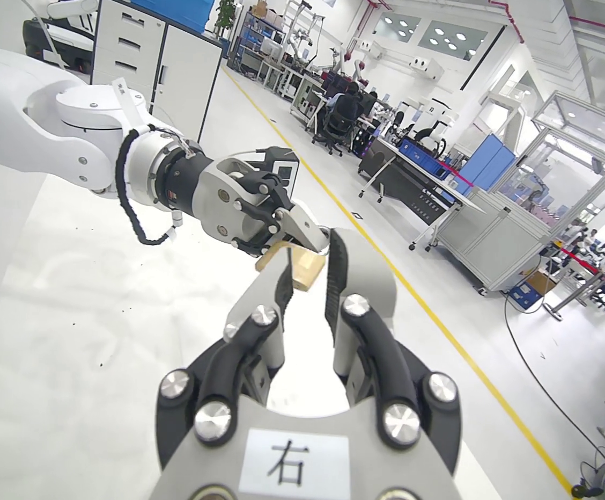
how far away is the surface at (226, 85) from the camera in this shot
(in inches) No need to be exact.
roughly 197 in
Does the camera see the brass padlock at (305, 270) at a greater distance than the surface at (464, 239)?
no
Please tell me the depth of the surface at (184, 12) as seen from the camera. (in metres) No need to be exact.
roughly 1.62 m
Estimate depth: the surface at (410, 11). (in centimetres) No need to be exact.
roughly 544 cm
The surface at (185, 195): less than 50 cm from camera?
yes
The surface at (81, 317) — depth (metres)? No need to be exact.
roughly 0.30 m
